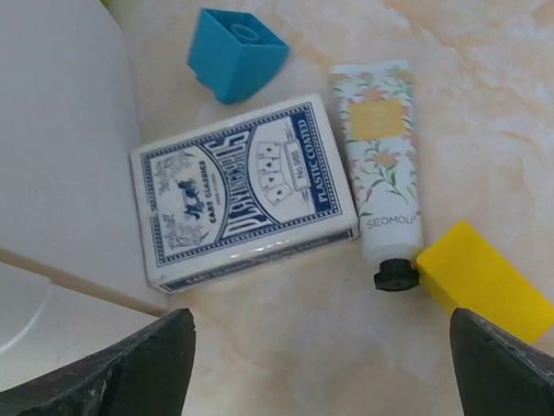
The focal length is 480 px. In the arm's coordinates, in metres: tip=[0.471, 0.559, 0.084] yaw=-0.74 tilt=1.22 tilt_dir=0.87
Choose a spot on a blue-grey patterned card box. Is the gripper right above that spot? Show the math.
Blue-grey patterned card box: at (246, 202)
Spot straight below the gripper: (337, 346)
Offset right in the image ≈ -0.037 m
Offset up in the image ≈ 0.057 m
Image right, in the arm's axes = (cos(yaw), sin(yaw)) = (cos(-0.74), sin(-0.74)) = (0.738, -0.674)
Image up, in the arm's axes = (-sin(yaw), cos(yaw)) = (0.674, 0.738)
Move = offset right × image right + offset up × image up = -0.037 × (0.738, -0.674) + 0.057 × (0.674, 0.738) = (0.011, 0.067) m
New position = tip + move = (0.471, 0.559) + (0.011, 0.067) = (0.482, 0.626) m
Length of the move = √(0.011² + 0.067²) = 0.068 m
Lined up (within 0.02 m)? 0.068 ≥ 0.02, so no
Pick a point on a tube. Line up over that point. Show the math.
Tube: at (371, 87)
Spot straight below the gripper: (337, 346)
Offset right in the image ≈ 0.017 m
Offset up in the image ≈ 0.120 m
Image right, in the arm's axes = (cos(yaw), sin(yaw)) = (cos(-0.74), sin(-0.74)) = (0.738, -0.674)
Image up, in the arm's axes = (-sin(yaw), cos(yaw)) = (0.674, 0.738)
Move = offset right × image right + offset up × image up = 0.017 × (0.738, -0.674) + 0.120 × (0.674, 0.738) = (0.093, 0.077) m
New position = tip + move = (0.471, 0.559) + (0.093, 0.077) = (0.564, 0.636) m
Length of the move = √(0.093² + 0.077²) = 0.121 m
Lined up before moving (within 0.02 m)? 0.121 ≥ 0.02, so no
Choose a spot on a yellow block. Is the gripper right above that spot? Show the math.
Yellow block: at (472, 279)
Spot straight below the gripper: (337, 346)
Offset right in the image ≈ 0.052 m
Offset up in the image ≈ 0.020 m
Image right, in the arm's axes = (cos(yaw), sin(yaw)) = (cos(-0.74), sin(-0.74)) = (0.738, -0.674)
Image up, in the arm's axes = (-sin(yaw), cos(yaw)) = (0.674, 0.738)
Move = offset right × image right + offset up × image up = 0.052 × (0.738, -0.674) + 0.020 × (0.674, 0.738) = (0.052, -0.020) m
New position = tip + move = (0.471, 0.559) + (0.052, -0.020) = (0.523, 0.539) m
Length of the move = √(0.052² + (-0.020)²) = 0.056 m
Lined up (within 0.02 m)? 0.056 ≥ 0.02, so no
